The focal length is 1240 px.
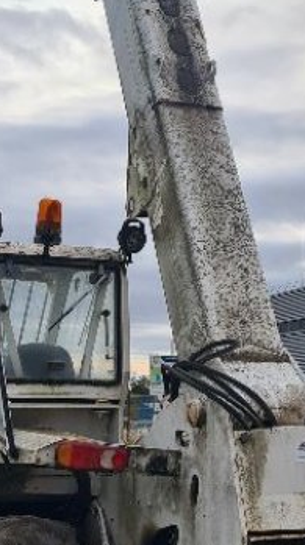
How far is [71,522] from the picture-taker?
6995mm

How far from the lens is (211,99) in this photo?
6.52 m

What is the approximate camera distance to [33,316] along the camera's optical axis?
23.8 feet

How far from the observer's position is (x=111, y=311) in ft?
24.9

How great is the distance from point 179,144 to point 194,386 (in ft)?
4.26

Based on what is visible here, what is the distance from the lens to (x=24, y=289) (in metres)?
7.24

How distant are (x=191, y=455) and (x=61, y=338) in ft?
5.85

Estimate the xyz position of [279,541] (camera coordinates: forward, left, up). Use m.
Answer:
(5.43, -0.55, -1.16)

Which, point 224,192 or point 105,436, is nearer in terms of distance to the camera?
point 224,192

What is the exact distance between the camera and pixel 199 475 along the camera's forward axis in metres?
5.72

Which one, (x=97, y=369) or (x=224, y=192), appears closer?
(x=224, y=192)

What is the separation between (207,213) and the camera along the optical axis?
6.13 meters

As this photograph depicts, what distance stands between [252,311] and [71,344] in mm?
1686

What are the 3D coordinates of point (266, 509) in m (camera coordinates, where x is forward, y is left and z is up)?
(5.39, -0.49, -1.02)

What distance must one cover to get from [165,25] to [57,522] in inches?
105

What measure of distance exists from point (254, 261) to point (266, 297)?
0.19 metres

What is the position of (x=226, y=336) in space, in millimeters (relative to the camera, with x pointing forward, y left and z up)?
(5932, -350, -304)

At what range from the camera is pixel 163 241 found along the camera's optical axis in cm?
636

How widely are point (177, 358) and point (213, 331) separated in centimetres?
28

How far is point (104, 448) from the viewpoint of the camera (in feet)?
18.7
